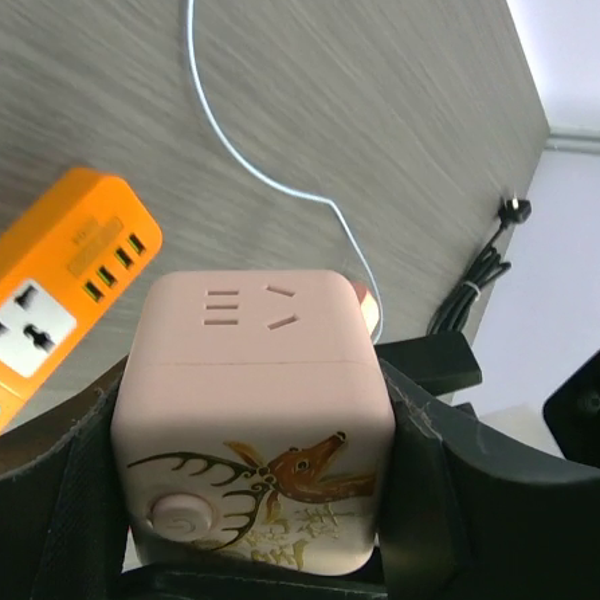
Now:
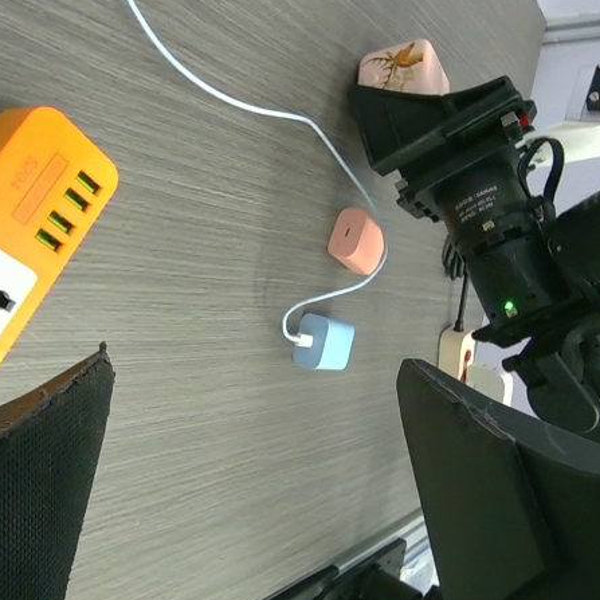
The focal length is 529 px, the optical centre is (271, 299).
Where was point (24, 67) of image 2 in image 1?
[97, 133]
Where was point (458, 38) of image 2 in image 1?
[471, 137]
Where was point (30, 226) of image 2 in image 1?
[80, 278]
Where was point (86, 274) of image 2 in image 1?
[112, 318]
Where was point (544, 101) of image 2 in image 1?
[539, 199]
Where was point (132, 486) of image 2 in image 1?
hidden
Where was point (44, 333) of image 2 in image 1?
[66, 368]
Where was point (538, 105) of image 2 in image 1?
[533, 202]
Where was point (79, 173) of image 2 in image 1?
[130, 235]
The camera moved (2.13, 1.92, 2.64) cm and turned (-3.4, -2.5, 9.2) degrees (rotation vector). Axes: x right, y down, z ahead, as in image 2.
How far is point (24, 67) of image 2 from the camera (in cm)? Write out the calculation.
Match in image 1: (97, 133)
Lens distortion: small
Corrected for the turn = (97, 133) rotated by (3.4, 2.5, -9.2) degrees = (92, 129)
Shift in x = 92 - 24 = 68 px
Pixels from centre = 92 - 271 = -179 px
Depth = (focal length * move right - pixels from centre * move ahead) / shift = (529 * 2.13 - (-179) * 2.64) / 68 = (1126.77 - (-472.56)) / 68 = 1599.33 / 68 = 23.5 cm
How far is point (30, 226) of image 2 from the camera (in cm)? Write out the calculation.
Match in image 1: (80, 278)
Lens distortion: small
Corrected for the turn = (80, 278) rotated by (3.4, 2.5, -9.2) degrees = (102, 276)
Shift in x = 102 - 30 = 72 px
Pixels from centre = 102 - 271 = -169 px
Depth = (focal length * move right - pixels from centre * move ahead) / shift = (529 * 2.13 - (-169) * 2.64) / 72 = (1126.77 - (-446.16)) / 72 = 1572.93 / 72 = 21.8 cm
